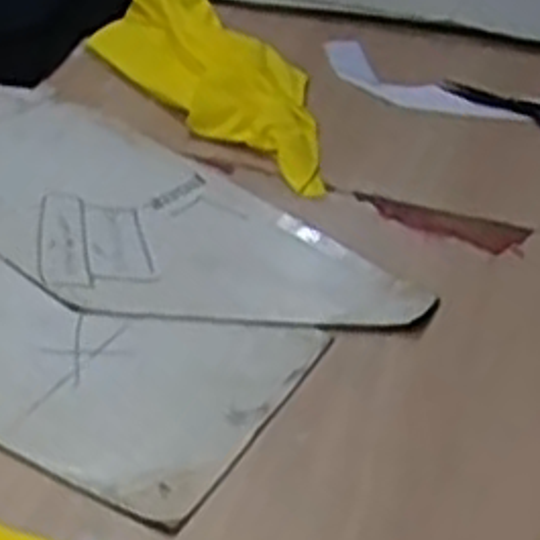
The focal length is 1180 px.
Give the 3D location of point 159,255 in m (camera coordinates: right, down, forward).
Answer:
(-0.106, -0.014, 1.136)

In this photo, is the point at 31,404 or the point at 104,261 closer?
the point at 31,404

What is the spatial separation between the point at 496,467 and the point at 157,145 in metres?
0.526

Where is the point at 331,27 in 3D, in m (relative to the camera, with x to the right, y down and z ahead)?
(0.079, -0.310, 1.488)

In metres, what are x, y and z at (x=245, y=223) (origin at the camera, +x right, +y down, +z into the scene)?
(-0.024, -0.047, 1.175)

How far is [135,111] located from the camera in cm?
133.8

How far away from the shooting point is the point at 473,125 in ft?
4.526

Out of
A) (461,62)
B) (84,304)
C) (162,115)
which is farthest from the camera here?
(461,62)

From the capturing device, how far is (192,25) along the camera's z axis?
1454mm

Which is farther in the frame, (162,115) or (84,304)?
(162,115)

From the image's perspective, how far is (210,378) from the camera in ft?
3.365

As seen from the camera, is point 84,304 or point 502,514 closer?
point 502,514

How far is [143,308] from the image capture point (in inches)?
42.75

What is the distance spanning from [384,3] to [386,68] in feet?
0.672

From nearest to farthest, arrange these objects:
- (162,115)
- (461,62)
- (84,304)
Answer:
(84,304) < (162,115) < (461,62)

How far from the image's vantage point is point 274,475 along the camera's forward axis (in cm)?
94.6

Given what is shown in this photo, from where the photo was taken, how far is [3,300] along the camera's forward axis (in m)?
1.078

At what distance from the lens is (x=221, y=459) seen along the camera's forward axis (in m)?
0.947

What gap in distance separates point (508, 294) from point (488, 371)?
0.359 feet

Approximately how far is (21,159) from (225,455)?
45.6cm

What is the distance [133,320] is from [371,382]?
0.727 feet

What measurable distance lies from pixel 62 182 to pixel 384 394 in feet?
1.380

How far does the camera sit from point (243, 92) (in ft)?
4.477
